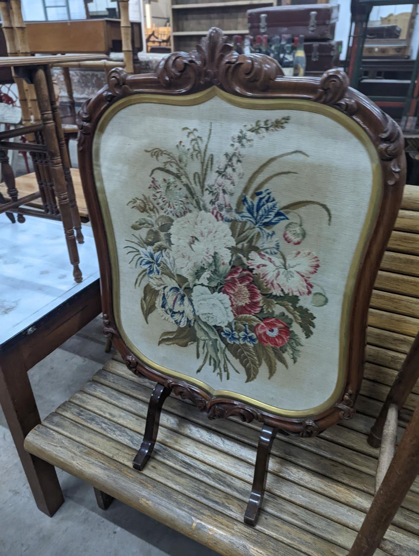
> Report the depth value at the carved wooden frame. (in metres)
0.88 m
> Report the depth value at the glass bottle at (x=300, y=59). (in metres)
2.55 m
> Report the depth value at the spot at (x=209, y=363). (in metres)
1.14 m
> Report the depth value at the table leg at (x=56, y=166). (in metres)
1.34 m
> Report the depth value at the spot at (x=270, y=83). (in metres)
0.87 m
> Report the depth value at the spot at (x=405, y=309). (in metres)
1.21 m
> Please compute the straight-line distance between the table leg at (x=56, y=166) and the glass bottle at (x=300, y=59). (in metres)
1.62 m
